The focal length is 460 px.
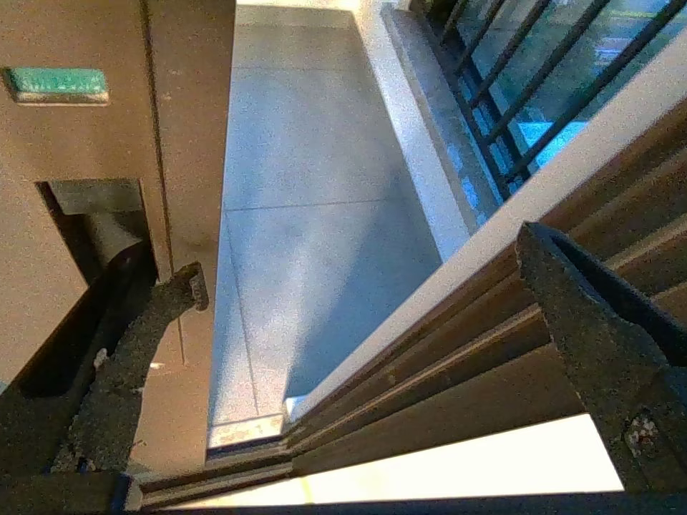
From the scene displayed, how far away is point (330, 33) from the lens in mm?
1817

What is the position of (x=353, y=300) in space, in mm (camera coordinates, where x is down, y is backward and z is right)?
(127, -1367, 30)

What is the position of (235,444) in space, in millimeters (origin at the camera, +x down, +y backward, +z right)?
(453, -1100, -260)

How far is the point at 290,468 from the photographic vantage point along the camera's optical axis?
1.08m

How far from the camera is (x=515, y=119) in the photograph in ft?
4.24

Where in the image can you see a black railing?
(509, 79)

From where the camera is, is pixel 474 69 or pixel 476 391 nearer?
pixel 476 391

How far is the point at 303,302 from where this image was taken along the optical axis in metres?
1.32

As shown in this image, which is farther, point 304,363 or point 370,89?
point 370,89

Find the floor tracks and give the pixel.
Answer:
(424, 400)

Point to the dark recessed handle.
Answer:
[94, 215]

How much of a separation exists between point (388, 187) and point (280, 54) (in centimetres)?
66.2

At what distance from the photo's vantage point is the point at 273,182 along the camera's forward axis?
1462mm

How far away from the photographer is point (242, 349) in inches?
47.95

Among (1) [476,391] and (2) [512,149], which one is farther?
(2) [512,149]

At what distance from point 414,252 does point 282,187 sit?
0.47 metres

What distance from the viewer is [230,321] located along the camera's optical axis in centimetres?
124.1

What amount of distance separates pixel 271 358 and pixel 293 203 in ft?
1.62

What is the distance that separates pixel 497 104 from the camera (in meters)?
1.35

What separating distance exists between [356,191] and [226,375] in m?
0.72
